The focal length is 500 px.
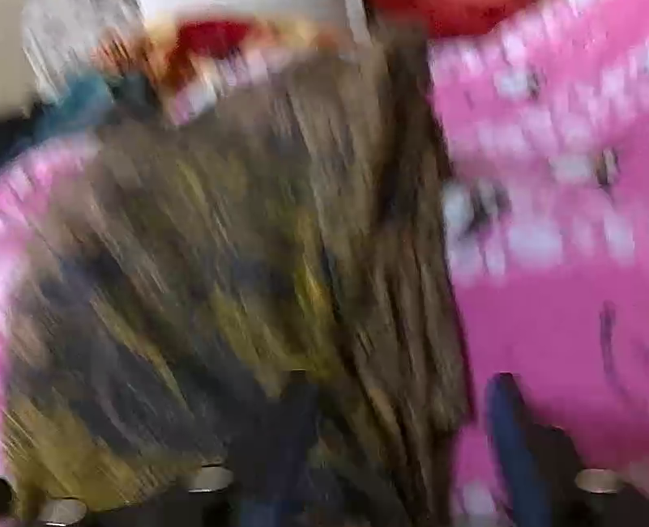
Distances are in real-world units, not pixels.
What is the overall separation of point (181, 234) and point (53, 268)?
80 mm

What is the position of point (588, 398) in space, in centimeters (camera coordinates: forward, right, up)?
(14.5, 8.7, -4.6)

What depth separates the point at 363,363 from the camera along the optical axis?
15.1 cm

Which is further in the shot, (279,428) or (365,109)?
(365,109)

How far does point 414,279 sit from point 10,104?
1768 millimetres

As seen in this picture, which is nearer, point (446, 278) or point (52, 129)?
point (446, 278)

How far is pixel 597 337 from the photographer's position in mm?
148

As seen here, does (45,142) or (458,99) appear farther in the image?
(45,142)

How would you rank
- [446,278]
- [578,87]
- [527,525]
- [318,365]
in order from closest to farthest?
[527,525] → [318,365] → [446,278] → [578,87]

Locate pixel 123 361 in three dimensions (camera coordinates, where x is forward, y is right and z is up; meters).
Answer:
(0.171, -0.075, -0.036)

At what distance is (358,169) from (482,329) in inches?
2.66

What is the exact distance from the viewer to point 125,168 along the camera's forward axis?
0.219m

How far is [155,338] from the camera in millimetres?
168

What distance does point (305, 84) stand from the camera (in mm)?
184

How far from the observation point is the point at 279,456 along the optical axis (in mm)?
87

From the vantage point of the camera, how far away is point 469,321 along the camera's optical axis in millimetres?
162

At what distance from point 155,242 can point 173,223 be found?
1.1 cm

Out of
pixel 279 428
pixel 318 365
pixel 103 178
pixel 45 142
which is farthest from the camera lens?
pixel 45 142

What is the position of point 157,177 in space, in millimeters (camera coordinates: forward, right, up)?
(203, -72, 36)

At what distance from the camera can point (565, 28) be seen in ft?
1.071

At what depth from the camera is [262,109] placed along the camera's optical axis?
0.624ft

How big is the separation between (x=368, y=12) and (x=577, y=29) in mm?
402

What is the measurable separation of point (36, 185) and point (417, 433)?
54.2cm
